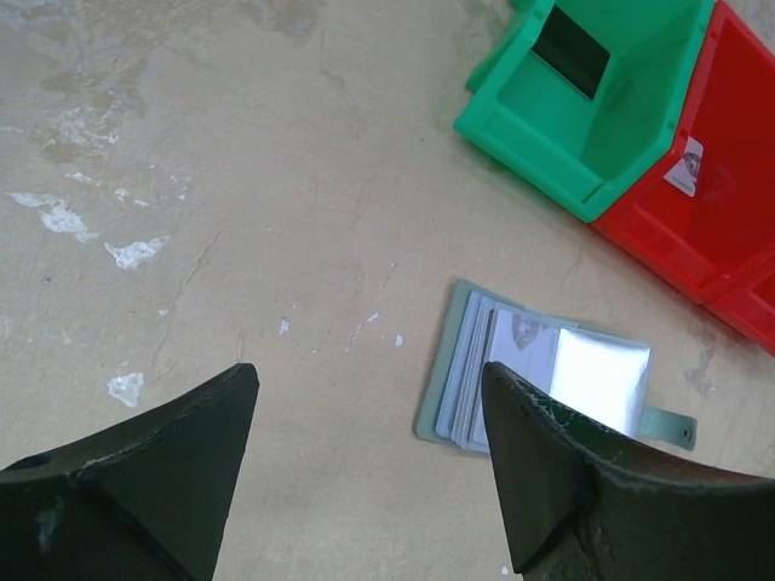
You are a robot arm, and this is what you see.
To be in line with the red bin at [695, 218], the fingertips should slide 27 centimeters to the right.
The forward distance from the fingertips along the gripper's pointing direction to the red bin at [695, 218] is 24 centimeters.
